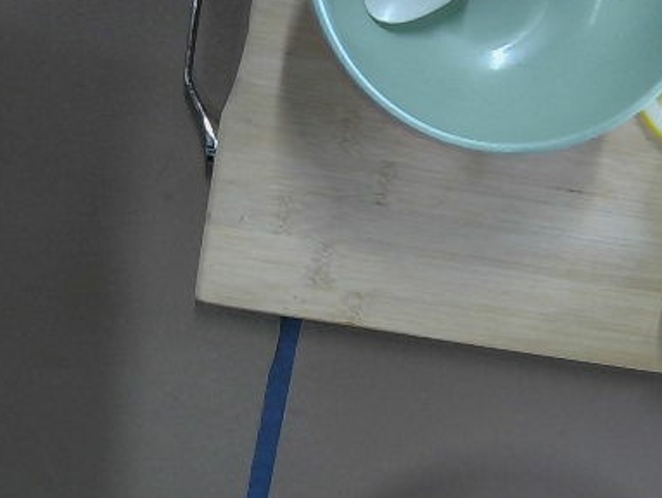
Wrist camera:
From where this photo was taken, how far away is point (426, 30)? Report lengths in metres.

The camera is 0.308 metres from point (426, 30).

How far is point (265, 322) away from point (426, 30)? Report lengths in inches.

My estimate is 5.5 inches.

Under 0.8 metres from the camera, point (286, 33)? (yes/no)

Yes.

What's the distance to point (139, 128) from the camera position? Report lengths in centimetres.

Depth: 33.3 centimetres.

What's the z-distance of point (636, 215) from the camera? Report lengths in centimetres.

About 34.9 centimetres from the camera.

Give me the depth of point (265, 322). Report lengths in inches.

Maybe 13.7 inches.

